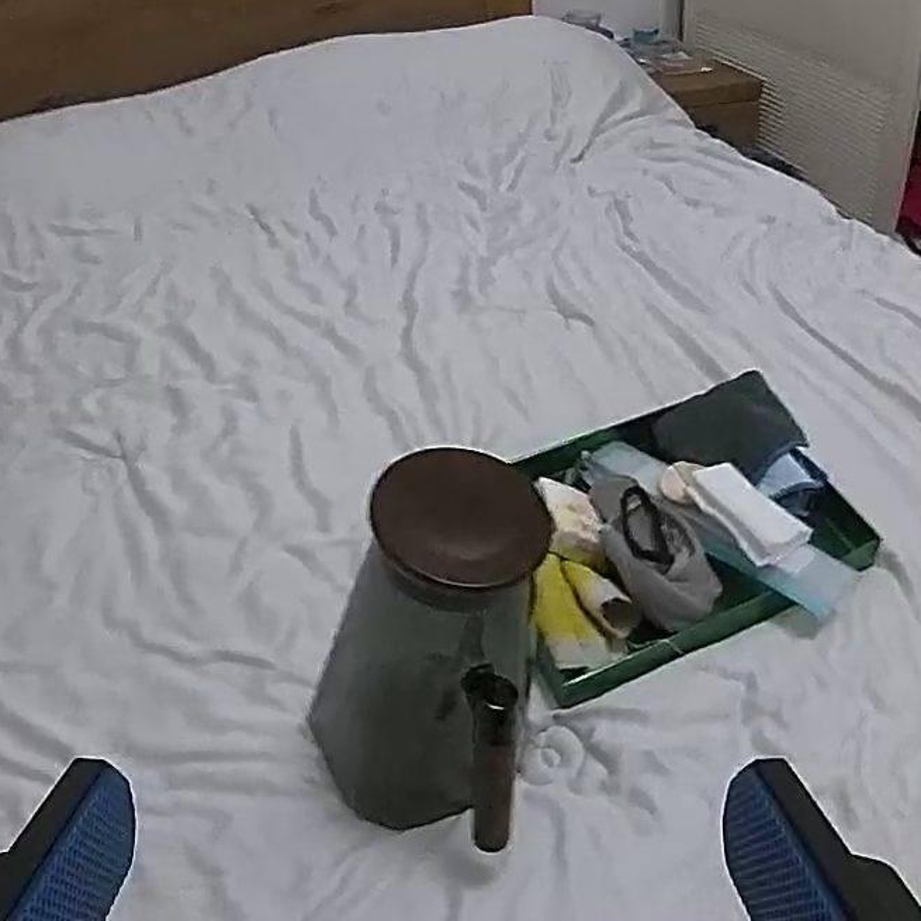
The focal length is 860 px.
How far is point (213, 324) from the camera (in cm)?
90.5
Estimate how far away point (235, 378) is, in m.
0.834
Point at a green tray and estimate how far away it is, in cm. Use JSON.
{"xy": [705, 643], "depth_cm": 59.0}
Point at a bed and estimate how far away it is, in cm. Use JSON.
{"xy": [135, 383], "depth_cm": 84.6}
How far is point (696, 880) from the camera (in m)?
0.479
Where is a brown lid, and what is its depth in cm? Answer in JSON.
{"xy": [460, 518], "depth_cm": 42.0}
